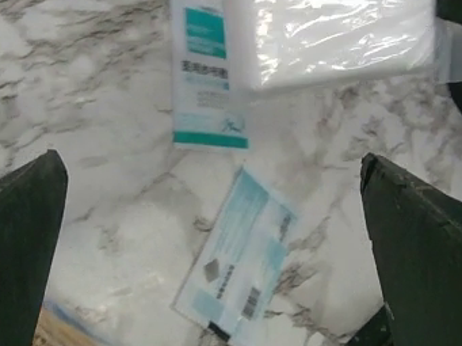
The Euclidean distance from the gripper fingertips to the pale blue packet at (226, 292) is 19.3 cm.
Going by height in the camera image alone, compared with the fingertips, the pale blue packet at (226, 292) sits lower.
